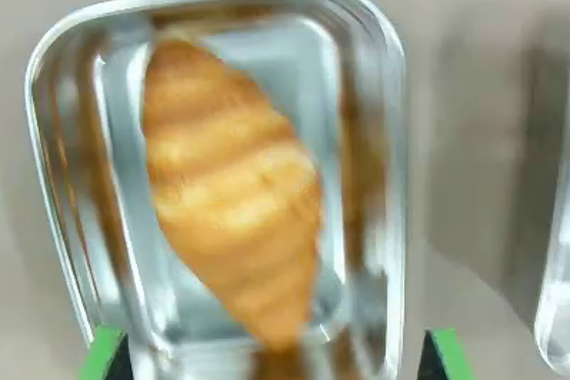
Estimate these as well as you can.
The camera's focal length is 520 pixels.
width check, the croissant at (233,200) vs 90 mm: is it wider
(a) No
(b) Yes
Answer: a
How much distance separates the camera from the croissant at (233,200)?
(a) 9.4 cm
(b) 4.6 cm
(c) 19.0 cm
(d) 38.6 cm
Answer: c
